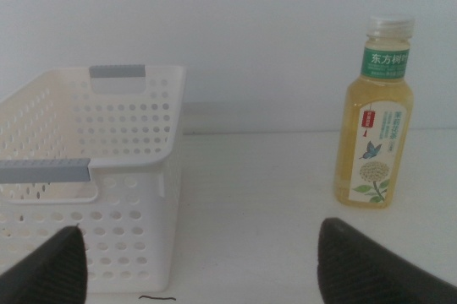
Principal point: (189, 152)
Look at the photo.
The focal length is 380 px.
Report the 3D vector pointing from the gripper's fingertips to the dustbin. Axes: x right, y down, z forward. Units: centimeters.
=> (-9.7, -2.0, 13.0)
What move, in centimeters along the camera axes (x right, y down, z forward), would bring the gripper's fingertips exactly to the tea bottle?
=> (18.4, -6.5, 26.7)
